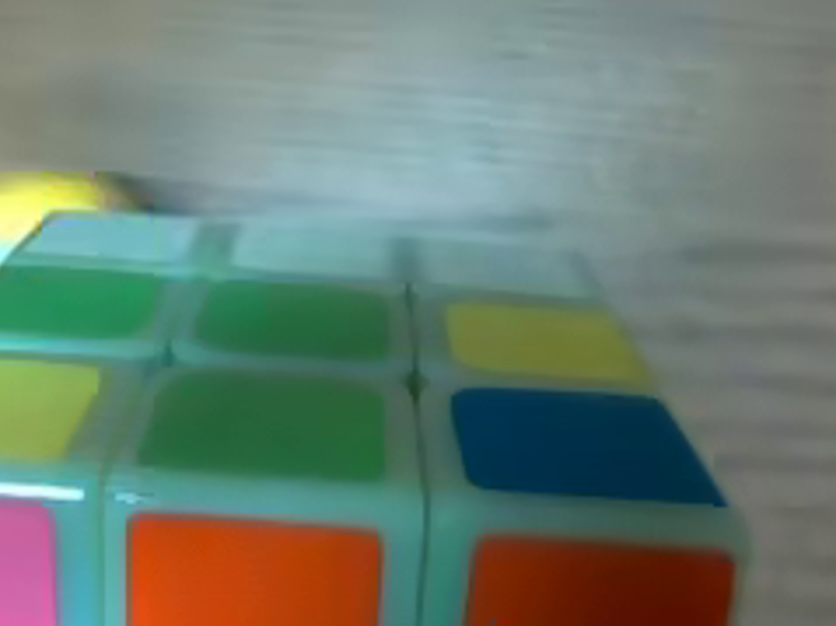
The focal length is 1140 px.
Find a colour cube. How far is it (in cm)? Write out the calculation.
Position in the image: (260, 522)
Edges: (107, 551), (418, 569)
Size in the image = √((418 − 107)² + (569 − 551)²) = 312 px
Physical size ≈ 1.8 cm
Depth = focal length × physical size ÷ size in the image = 1140 × 1.8 ÷ 312 = 6.6 cm
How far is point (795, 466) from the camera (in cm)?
26.3
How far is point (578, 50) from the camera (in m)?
0.278
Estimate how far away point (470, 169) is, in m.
0.280
